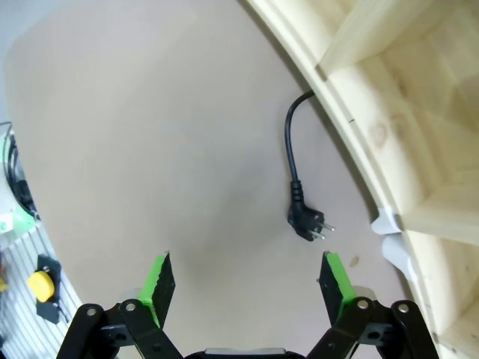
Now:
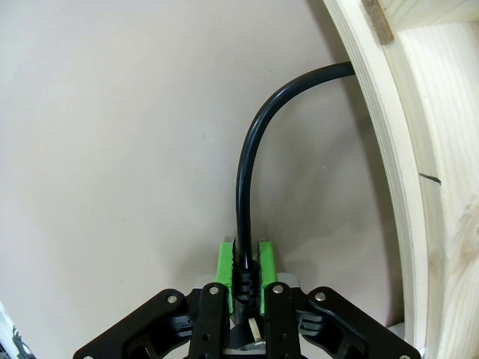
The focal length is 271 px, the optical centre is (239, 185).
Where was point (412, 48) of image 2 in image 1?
[334, 79]
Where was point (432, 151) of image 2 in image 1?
[349, 111]
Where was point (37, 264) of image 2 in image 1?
[136, 243]
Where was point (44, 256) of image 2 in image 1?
[146, 234]
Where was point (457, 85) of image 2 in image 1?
[352, 87]
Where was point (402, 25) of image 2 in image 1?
[330, 73]
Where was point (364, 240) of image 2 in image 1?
[339, 171]
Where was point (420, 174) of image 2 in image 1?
[348, 122]
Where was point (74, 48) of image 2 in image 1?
[167, 97]
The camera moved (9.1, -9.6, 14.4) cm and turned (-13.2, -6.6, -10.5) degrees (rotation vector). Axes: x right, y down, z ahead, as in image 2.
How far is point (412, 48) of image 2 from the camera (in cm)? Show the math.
Match in image 1: (334, 79)
Lens distortion: too large to triangulate
Depth ≈ 7.1 cm
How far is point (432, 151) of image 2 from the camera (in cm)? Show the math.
Match in image 1: (349, 111)
Lens distortion: too large to triangulate
Depth ≈ 7.8 cm
